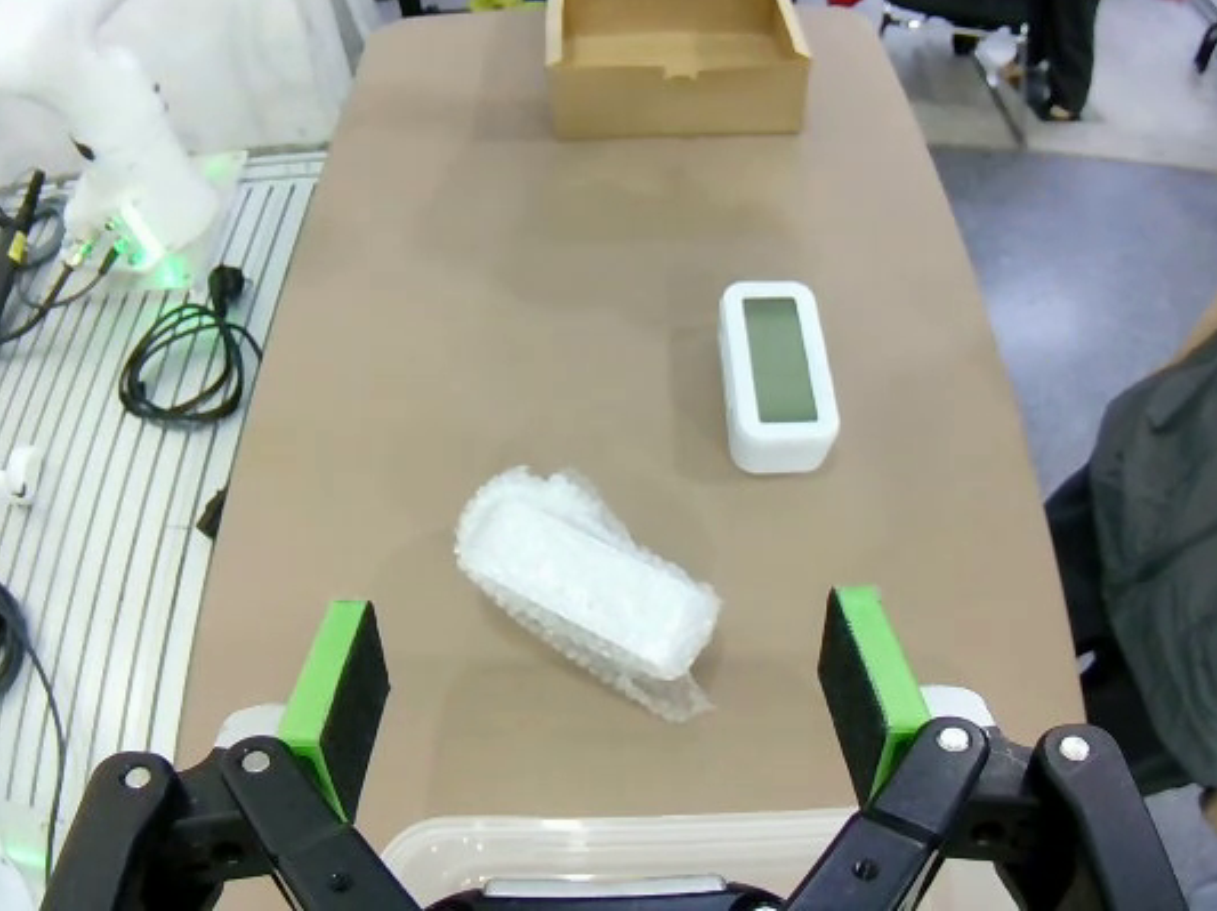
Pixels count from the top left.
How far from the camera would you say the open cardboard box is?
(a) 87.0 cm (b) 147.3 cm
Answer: a
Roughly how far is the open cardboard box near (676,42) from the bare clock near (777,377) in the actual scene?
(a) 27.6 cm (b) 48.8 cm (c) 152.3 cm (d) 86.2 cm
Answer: b
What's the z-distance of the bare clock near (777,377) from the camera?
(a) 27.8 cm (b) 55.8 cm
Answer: b
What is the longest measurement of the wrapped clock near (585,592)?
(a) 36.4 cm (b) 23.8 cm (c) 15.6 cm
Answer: c
